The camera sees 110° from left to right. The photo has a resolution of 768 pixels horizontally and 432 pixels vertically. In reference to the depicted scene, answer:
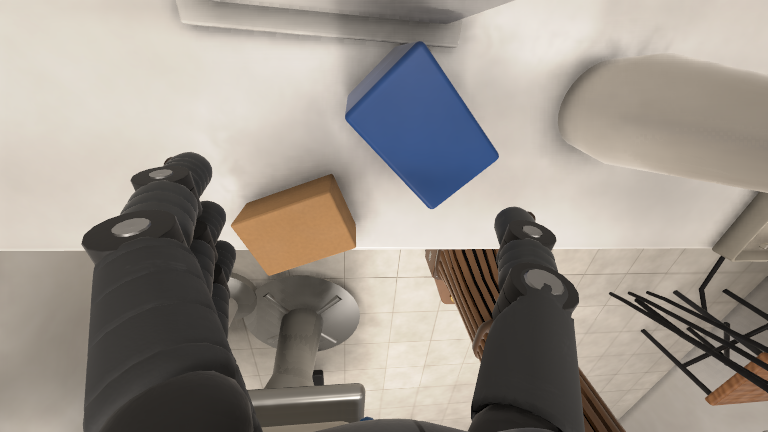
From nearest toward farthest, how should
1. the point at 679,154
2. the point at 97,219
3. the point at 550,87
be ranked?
the point at 679,154
the point at 550,87
the point at 97,219

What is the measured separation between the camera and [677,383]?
8.452 ft

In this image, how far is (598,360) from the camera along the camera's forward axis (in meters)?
2.413

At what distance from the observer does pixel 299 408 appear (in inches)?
40.31

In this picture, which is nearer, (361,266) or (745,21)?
(745,21)

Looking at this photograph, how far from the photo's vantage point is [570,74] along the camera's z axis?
1.095 feet

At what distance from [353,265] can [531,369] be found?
5.114 feet

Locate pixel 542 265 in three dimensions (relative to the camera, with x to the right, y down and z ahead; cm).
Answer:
(5.7, 1.8, 9.7)

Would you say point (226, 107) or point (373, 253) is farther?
point (373, 253)

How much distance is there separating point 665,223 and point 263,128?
668mm

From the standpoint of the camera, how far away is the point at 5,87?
0.935ft

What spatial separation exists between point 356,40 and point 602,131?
0.285 m

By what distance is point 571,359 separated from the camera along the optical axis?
6.9cm

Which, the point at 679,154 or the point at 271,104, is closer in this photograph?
the point at 679,154

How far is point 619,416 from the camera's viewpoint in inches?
121.74

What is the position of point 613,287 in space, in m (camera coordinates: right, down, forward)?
(1.631, 0.508, 1.921)

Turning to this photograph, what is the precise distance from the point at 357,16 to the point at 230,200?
0.910ft

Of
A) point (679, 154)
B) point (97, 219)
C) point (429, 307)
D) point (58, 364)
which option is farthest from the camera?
point (429, 307)

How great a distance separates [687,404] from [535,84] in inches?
153.26

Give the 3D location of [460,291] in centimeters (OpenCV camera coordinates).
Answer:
(31.0, 30.6, 109.6)

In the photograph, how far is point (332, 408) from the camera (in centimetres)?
104.8

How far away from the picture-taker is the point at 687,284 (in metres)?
1.987

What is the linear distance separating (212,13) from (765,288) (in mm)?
3597
